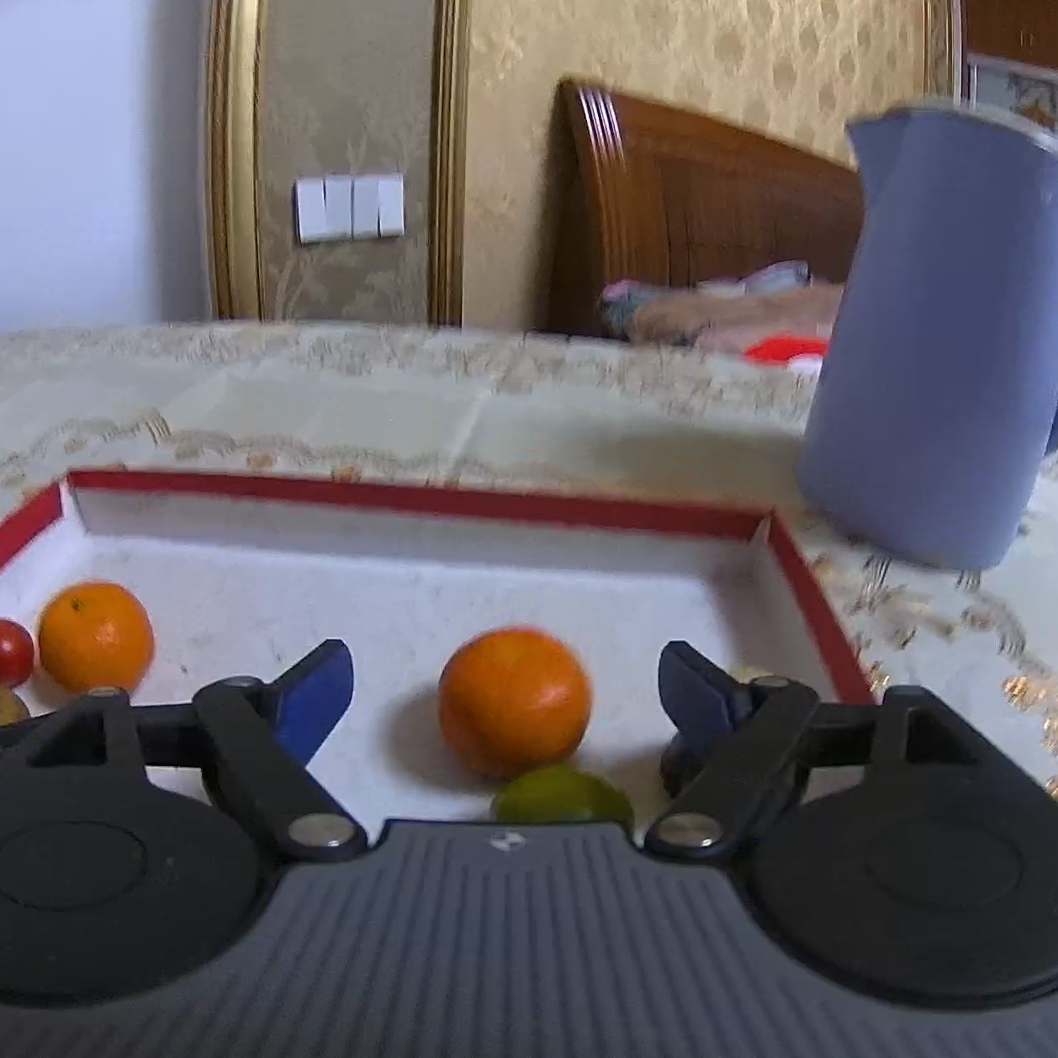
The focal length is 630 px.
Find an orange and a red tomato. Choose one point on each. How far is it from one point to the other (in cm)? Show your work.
Orange: at (515, 695), depth ≈ 15.7 cm
Red tomato: at (2, 653), depth ≈ 16.1 cm
Gap in the image plane ≈ 17.8 cm
Depth gap = 16.1 - 15.7 = 0.4 cm
Total distance = √(gap in the image plane² + depth gap²) = √(17.8² + 0.4²) = 17.8 cm
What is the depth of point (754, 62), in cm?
122.9
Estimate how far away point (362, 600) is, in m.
0.231
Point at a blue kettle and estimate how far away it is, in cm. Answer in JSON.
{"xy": [941, 406], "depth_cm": 24.7}
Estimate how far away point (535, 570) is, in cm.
24.9
